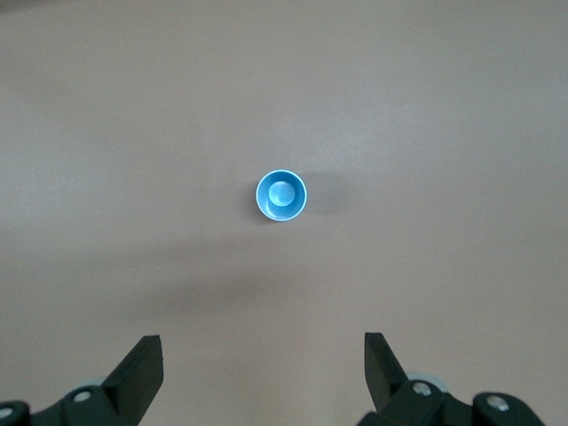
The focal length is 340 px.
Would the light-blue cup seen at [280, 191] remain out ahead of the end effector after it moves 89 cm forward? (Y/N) N
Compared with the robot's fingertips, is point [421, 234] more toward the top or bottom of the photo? top
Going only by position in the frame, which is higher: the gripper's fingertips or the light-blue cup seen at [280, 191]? the light-blue cup seen at [280, 191]
